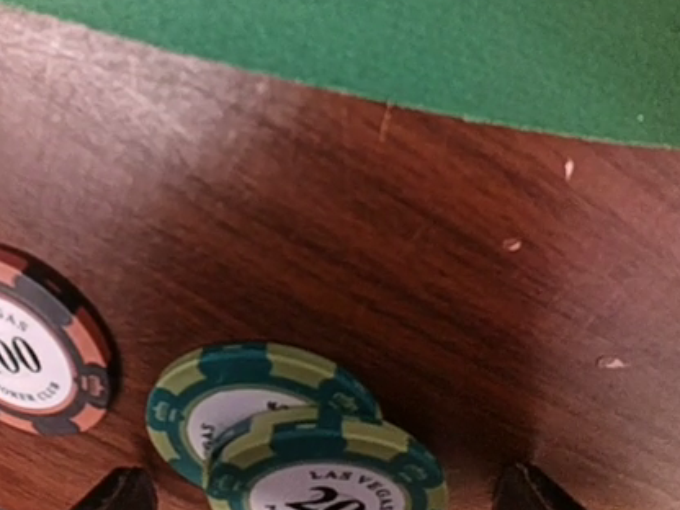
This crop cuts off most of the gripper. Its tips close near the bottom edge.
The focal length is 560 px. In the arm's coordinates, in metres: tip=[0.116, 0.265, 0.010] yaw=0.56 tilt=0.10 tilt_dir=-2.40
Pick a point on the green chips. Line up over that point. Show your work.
Green chips: at (324, 489)
Where the gripper would land: (324, 503)
Offset right in the picture ≈ 0.000 m
Offset up in the picture ≈ 0.014 m
Picture right, in the arm's axes = (cos(yaw), sin(yaw)) = (cos(0.56), sin(0.56)) = (0.847, 0.531)
Picture up, in the arm's axes = (-sin(yaw), cos(yaw)) = (-0.531, 0.847)
Move = offset right × picture right + offset up × picture up = 0.000 × (0.847, 0.531) + 0.014 × (-0.531, 0.847) = (-0.007, 0.012) m
Target = tip + move = (0.116, 0.265) + (-0.007, 0.012) = (0.109, 0.277) m
Distance to move = √((-0.007)² + 0.012²) = 0.014 m
Already lined up (within 0.02 m)? 0.014 < 0.02, so yes
